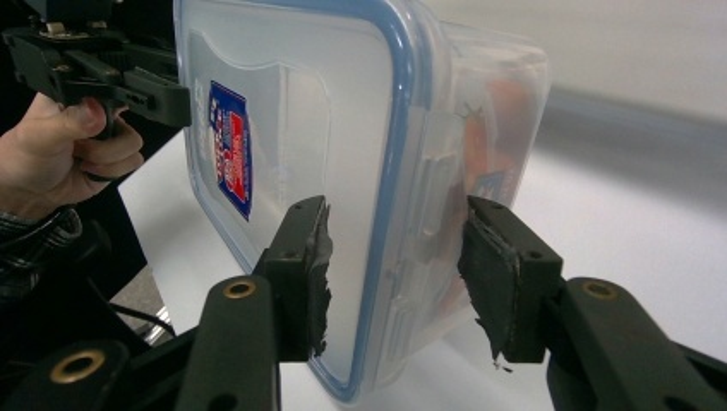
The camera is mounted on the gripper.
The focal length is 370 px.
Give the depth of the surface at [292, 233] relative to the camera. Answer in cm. The depth is 8.1 cm.
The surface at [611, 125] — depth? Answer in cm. Maybe 22.3 cm.
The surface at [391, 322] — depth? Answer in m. It's roughly 0.111 m from the lens.
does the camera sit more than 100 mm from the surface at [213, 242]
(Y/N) Y
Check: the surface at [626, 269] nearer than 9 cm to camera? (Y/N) N
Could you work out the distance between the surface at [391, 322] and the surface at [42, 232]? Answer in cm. I get 34.4 cm.
